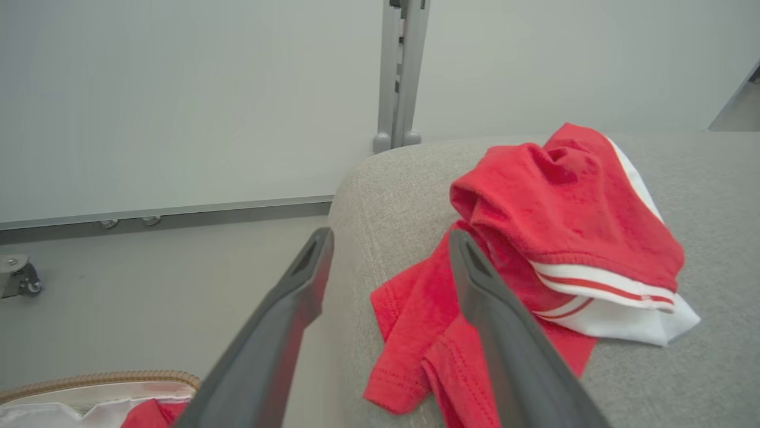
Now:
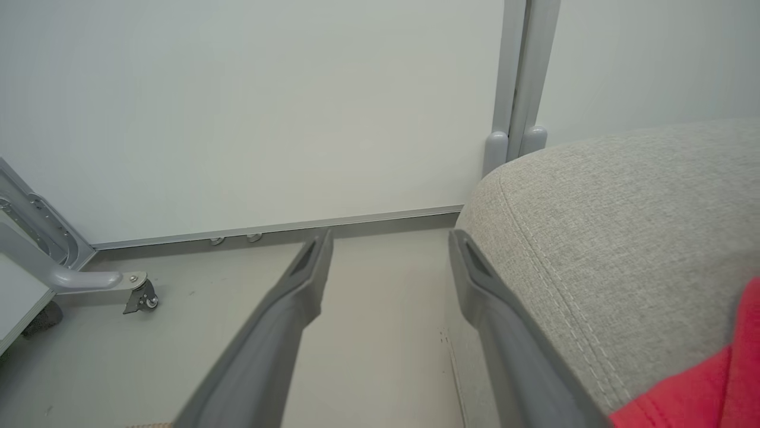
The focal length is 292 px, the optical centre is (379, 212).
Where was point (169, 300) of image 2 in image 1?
[52, 284]
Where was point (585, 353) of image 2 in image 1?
[375, 268]
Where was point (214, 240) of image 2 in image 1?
[105, 223]
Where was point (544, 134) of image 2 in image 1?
[418, 138]
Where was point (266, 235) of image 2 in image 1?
[166, 218]
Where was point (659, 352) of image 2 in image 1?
[407, 262]
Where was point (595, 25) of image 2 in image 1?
[452, 55]
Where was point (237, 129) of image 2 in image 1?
[135, 109]
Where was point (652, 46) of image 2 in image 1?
[493, 75]
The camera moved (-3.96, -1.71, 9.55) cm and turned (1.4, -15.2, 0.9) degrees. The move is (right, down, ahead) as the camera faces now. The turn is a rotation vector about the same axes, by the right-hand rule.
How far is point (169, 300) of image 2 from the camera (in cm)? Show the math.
Same point in image 1: (52, 284)
Lens distortion: too large to triangulate
Depth by eye ≈ 61.9 cm
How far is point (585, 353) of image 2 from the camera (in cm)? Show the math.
Same point in image 1: (375, 268)
Lens distortion: small
Without the rotation = (375, 268) rotated by (-1.4, 15.2, -0.9) degrees = (455, 277)
Shift in x = 455 - 585 = -130 px
Pixels from centre = 455 - 379 = 76 px
Depth = (focal length · move right - pixels from centre · move ahead) / shift = (292 · (-3.96) - 76 · 9.55) / (-130) = (-1156.32 - 725.8) / (-130) = -1882.12 / (-130) = 14.5 cm
